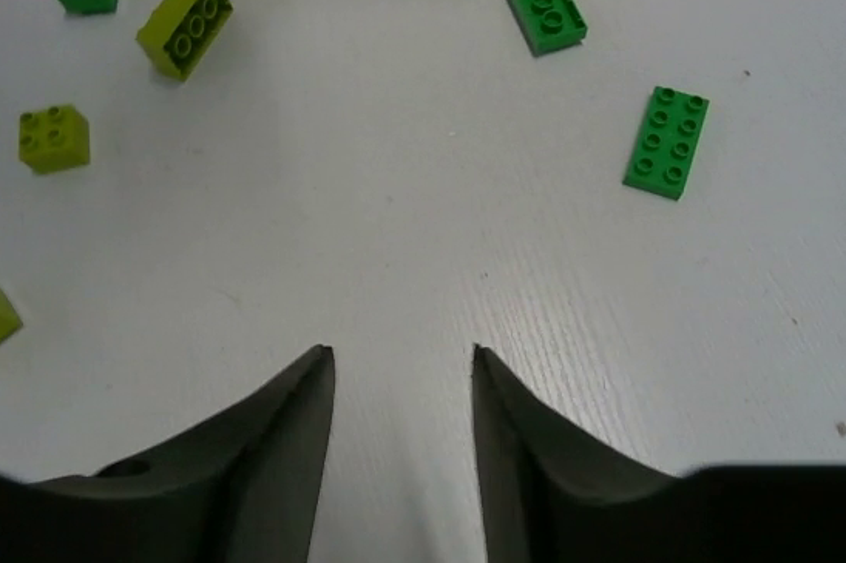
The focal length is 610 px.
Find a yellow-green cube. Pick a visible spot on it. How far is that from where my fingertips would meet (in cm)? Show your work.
Where the fingertips would meet: at (402, 361), depth ≈ 14.9 cm
Yellow-green cube: at (51, 138), depth ≈ 35.0 cm
Ahead = object depth - fingertip depth = 35.0 - 14.9 = 20.1 cm
Right of the fingertips ≈ -21.4 cm
Down from the fingertips ≈ -10.8 cm
Distance = sqrt(ahead^2 + right^2 + down^2) = sqrt(20.1^2 + (-21.4)^2 + (-10.8)^2) = 31.3 cm
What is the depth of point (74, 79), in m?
0.387
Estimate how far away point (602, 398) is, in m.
0.299
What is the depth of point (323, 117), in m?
0.364
